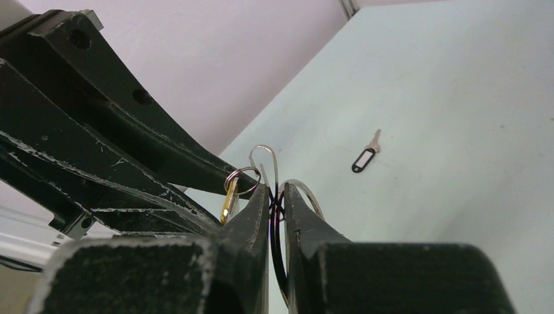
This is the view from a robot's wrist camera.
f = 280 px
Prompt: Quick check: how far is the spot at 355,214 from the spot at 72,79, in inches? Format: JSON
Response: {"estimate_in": 14.2}

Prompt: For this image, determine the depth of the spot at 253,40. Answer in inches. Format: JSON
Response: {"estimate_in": 28.1}

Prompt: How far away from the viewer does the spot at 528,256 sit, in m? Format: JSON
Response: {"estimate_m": 0.269}

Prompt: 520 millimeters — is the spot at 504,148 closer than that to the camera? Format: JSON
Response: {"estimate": true}

